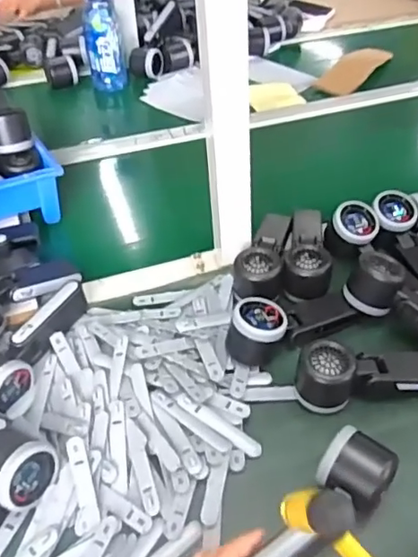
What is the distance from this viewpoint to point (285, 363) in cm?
59.4

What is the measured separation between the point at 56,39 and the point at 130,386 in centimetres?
92.4

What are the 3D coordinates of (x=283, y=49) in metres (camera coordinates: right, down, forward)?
(0.176, -0.536, 1.275)

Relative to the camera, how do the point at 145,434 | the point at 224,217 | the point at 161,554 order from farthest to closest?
the point at 224,217
the point at 145,434
the point at 161,554

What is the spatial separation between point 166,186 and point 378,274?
0.68 m

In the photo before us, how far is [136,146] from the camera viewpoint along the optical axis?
38.66 inches

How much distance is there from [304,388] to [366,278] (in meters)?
0.15

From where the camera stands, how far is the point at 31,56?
3.914ft

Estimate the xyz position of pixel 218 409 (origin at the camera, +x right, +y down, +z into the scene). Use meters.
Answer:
(0.010, 0.130, 0.550)

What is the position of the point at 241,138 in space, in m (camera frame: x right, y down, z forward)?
(0.036, -0.151, 0.589)

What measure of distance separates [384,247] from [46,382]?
0.44 metres

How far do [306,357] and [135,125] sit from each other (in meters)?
0.85

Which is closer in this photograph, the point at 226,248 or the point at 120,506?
the point at 120,506

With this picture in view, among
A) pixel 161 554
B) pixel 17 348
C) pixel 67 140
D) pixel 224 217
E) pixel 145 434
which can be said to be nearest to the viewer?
pixel 161 554

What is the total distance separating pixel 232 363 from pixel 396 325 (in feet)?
0.64

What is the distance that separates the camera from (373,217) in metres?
0.69

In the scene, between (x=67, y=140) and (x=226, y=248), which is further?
(x=67, y=140)

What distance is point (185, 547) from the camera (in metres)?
0.47

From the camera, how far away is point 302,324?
1.988 feet

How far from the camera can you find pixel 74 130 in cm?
116.8

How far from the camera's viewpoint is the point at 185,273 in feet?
2.37

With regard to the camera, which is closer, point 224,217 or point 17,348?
point 17,348

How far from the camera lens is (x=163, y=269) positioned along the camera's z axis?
73.0 cm
